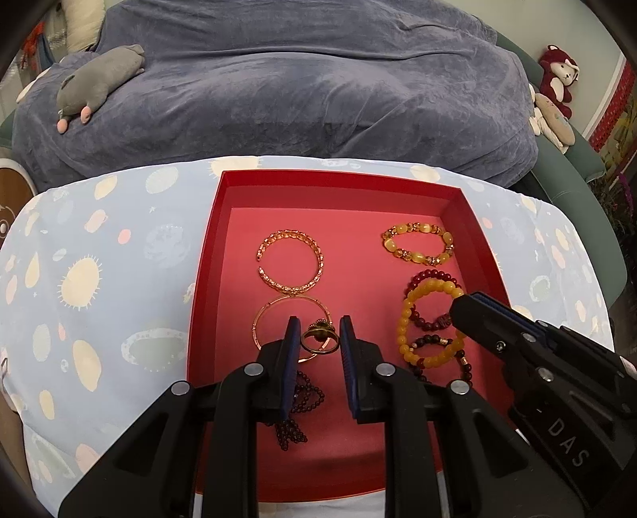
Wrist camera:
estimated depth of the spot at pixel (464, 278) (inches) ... 8.7
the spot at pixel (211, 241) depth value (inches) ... 6.7
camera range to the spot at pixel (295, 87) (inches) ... 21.5
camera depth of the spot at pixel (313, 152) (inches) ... 27.3
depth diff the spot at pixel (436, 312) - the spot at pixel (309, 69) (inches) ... -15.0
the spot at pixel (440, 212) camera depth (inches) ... 10.1
